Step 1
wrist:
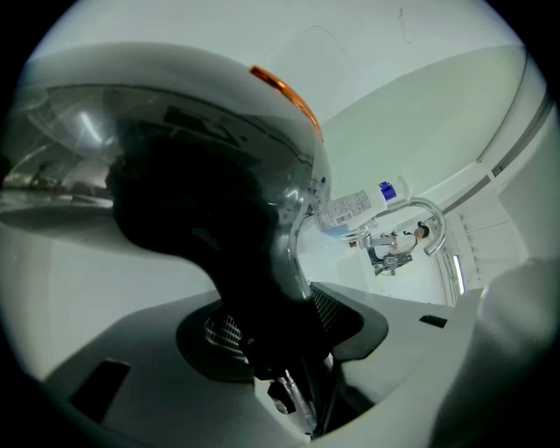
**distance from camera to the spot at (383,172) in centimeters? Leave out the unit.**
51.4

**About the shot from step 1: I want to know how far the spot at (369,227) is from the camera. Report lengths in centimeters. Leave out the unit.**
22.5

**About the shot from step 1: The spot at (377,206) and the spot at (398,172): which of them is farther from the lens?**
spot at (398,172)

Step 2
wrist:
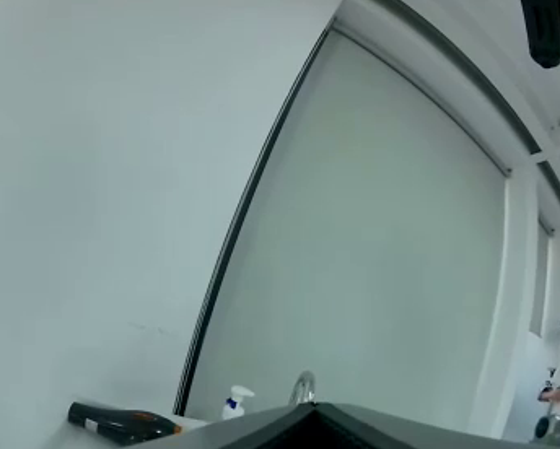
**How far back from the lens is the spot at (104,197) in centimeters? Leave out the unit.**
56.7

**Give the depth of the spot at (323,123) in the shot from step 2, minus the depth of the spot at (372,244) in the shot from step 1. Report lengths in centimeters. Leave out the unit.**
70.3

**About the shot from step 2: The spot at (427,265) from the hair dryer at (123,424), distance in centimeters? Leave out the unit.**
121.2

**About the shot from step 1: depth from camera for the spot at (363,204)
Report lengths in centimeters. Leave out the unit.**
18.6

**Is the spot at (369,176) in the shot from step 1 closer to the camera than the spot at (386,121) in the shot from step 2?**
yes

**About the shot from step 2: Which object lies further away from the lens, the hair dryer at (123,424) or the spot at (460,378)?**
spot at (460,378)

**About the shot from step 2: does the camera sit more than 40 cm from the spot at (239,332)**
yes

